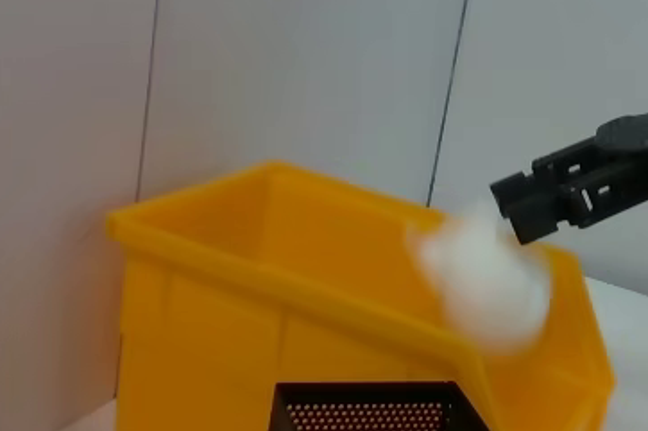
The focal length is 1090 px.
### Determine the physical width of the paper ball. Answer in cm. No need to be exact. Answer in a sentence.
A gripper closing on the paper ball needs an opening of about 5 centimetres.

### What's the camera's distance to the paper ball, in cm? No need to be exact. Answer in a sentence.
Along the camera's viewing axis, the paper ball is 53 centimetres out.

